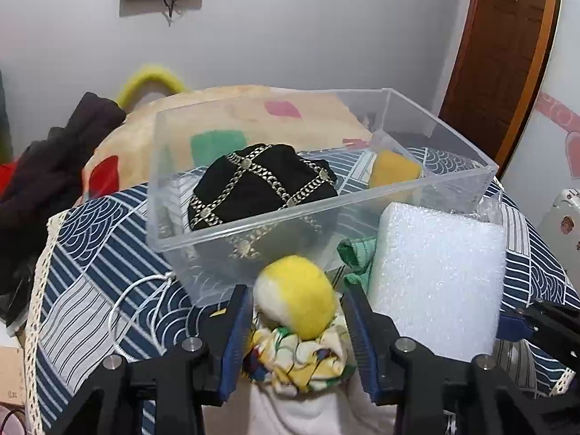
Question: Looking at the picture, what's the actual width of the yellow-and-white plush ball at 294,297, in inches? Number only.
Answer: 1.7

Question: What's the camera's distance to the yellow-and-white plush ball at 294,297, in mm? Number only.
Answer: 129

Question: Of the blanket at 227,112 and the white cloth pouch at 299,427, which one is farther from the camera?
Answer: blanket

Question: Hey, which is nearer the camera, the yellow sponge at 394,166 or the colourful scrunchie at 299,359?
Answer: colourful scrunchie

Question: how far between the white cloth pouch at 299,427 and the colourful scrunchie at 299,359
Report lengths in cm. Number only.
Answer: 3.8

